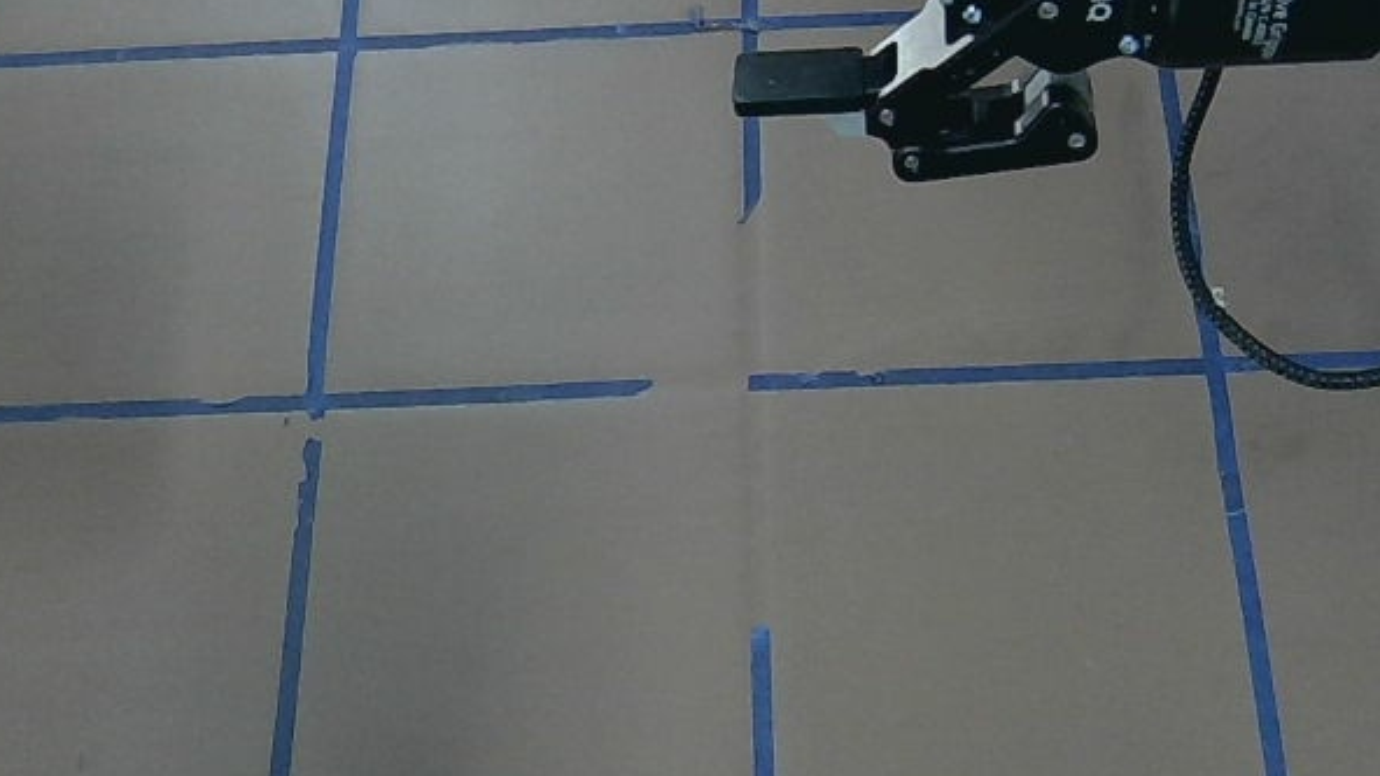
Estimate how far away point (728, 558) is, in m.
0.844
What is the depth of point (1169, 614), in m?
0.820
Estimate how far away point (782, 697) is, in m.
0.810
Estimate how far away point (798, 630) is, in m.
0.828
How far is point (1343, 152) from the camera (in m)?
0.922
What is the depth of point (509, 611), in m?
0.836
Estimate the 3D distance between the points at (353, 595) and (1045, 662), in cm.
35.5
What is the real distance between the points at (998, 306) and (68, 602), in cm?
52.2
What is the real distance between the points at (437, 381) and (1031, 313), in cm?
33.0
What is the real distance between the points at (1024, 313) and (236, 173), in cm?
46.4
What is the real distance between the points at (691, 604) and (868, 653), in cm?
9.3
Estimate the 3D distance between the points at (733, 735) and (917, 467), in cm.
17.2
